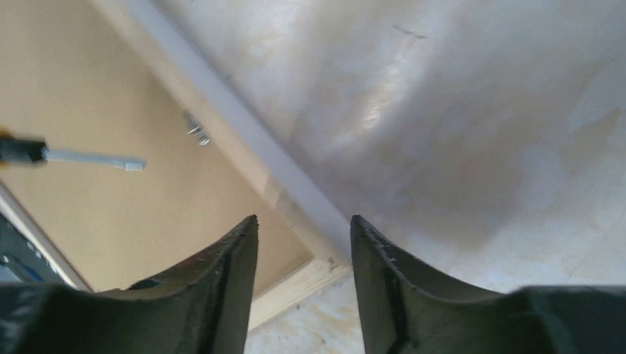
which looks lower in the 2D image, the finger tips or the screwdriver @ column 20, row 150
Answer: the finger tips
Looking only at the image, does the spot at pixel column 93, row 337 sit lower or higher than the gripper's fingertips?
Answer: lower
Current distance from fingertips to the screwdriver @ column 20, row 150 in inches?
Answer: 5.1 inches
